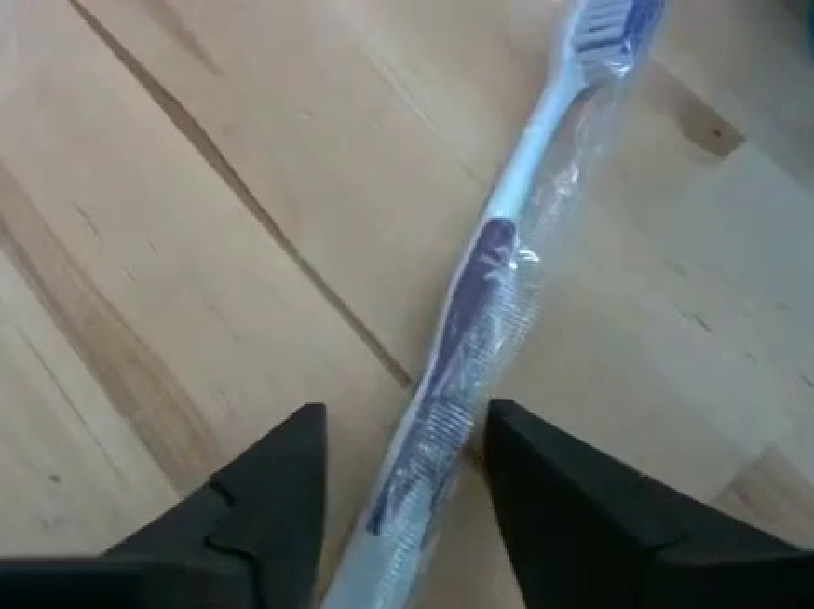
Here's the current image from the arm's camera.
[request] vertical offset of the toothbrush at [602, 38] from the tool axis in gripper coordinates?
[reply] up 6.7 centimetres
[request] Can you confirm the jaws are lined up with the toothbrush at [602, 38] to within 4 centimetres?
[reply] no
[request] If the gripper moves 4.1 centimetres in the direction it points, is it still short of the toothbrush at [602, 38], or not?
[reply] no
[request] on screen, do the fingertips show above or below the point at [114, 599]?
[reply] above
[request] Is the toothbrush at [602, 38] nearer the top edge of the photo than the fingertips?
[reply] yes
